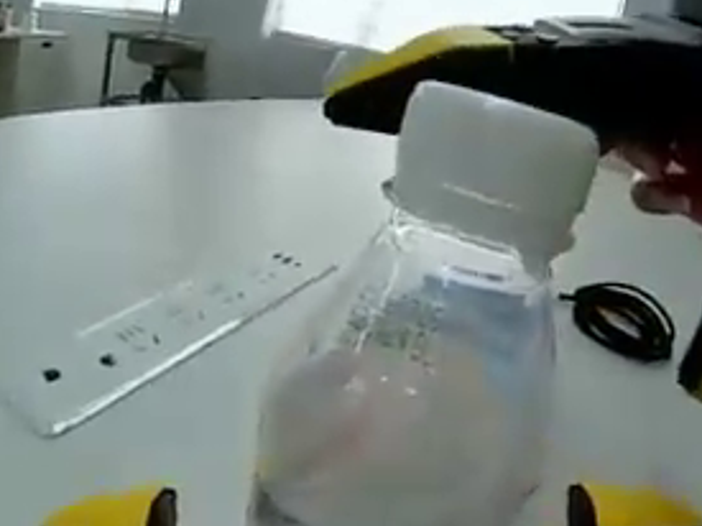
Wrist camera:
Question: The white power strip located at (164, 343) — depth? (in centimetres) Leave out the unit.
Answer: 29.5

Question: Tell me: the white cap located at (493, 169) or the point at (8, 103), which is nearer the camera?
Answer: white cap located at (493, 169)

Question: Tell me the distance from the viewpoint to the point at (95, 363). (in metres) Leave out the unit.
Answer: 0.261

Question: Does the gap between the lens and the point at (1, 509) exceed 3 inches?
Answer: Yes

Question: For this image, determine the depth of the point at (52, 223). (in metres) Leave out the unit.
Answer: 0.401

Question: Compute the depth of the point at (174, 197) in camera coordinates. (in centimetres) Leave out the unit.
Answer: 51.5

